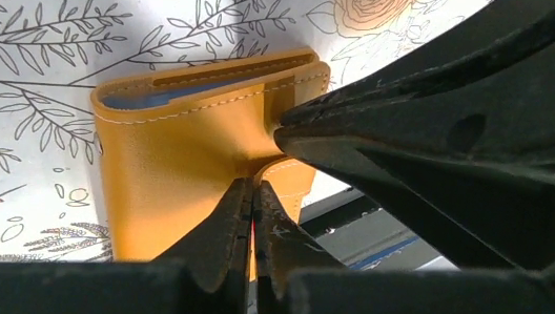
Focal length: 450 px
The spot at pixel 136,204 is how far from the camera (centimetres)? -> 13.3 centimetres.
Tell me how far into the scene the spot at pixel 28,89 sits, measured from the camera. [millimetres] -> 111 millimetres.
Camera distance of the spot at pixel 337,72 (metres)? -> 0.168 metres.
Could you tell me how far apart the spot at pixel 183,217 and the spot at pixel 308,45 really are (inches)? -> 2.8 inches.
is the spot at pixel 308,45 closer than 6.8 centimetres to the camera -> No.
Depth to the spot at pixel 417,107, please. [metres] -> 0.094 metres.
